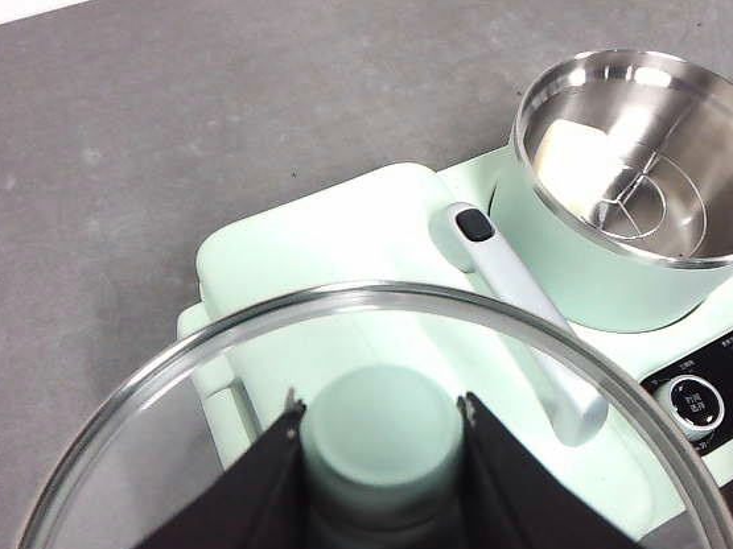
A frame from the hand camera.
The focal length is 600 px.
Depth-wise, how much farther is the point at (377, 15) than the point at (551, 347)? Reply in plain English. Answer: By about 43.1 centimetres.
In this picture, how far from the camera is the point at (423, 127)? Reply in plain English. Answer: Roughly 52.6 centimetres from the viewpoint.
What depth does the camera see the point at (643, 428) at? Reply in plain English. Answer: 15.6 centimetres, roughly.
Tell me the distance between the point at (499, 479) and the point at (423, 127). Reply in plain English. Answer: 46.8 centimetres or so.
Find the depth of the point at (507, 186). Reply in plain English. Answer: Roughly 35.3 centimetres.
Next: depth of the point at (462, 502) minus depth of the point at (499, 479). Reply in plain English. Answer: 2.2 centimetres behind.
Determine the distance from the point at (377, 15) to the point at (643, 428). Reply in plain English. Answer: 54.2 centimetres or so.
